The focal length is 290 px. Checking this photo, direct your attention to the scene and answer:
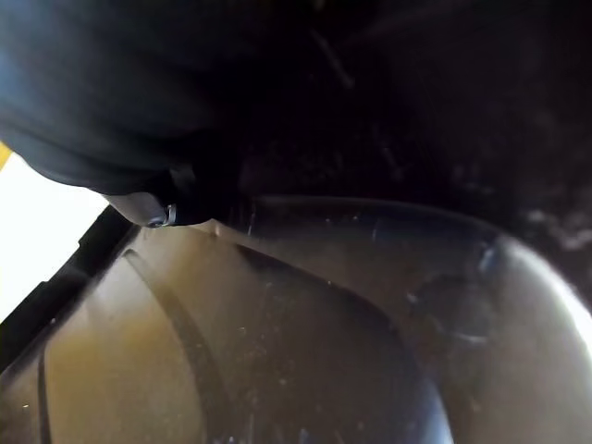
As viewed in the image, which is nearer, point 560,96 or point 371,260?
point 560,96

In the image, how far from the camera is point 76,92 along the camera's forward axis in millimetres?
60

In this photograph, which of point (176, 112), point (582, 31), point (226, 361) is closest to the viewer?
point (582, 31)

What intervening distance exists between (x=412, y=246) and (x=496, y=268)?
0.019 meters

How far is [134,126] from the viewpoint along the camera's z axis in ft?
0.228

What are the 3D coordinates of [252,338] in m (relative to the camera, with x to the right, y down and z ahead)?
(-0.009, 0.033, 0.093)

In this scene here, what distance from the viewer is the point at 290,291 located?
93mm

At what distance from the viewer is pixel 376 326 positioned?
0.075 meters

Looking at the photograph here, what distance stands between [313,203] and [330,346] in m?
0.045

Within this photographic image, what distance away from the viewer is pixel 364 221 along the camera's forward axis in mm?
88

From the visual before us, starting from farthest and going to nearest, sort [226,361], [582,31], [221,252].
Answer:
1. [221,252]
2. [226,361]
3. [582,31]

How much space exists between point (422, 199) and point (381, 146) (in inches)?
0.71

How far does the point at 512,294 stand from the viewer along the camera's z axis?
0.062 m

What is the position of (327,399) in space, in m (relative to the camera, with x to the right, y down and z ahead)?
(0.011, 0.040, 0.072)

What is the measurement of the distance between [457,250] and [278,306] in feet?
0.171

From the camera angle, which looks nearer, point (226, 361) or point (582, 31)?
point (582, 31)

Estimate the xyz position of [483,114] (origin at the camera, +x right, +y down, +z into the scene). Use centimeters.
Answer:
(4.1, -2.5, 6.0)

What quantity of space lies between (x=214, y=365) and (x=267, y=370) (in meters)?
0.024

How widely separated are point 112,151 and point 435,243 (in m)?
0.086

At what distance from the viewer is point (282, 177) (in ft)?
0.312

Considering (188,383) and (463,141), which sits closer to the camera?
(463,141)

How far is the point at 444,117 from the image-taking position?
0.064m

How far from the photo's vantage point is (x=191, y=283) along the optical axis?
12.3cm
